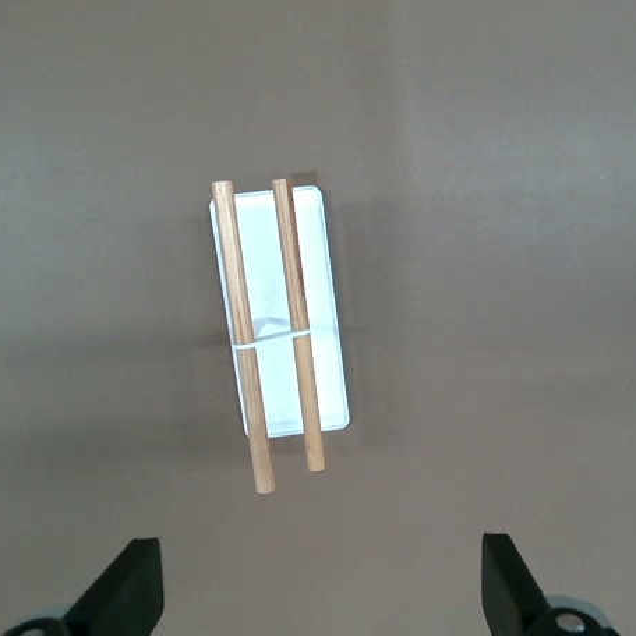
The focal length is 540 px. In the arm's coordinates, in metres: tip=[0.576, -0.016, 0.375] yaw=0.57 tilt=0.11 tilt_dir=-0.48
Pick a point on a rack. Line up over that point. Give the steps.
Rack: pixel (275, 334)
Where the gripper would land: (327, 335)
Offset right in the picture ≈ -0.048 m
Offset up in the picture ≈ 0.005 m
Picture right, in the arm's axes = (cos(yaw), sin(yaw)) = (cos(0.57), sin(0.57)) = (0.842, 0.540)
Picture up, in the arm's axes = (-sin(yaw), cos(yaw)) = (-0.540, 0.842)
Move = offset right × picture right + offset up × picture up = -0.048 × (0.842, 0.540) + 0.005 × (-0.540, 0.842) = (-0.043, -0.022) m
New position = tip + move = (0.576, -0.016) + (-0.043, -0.022) = (0.533, -0.038) m
Distance to move = √((-0.043)² + (-0.022)²) = 0.048 m
Lined up already (within 0.02 m)? 0.048 ≥ 0.02, so no
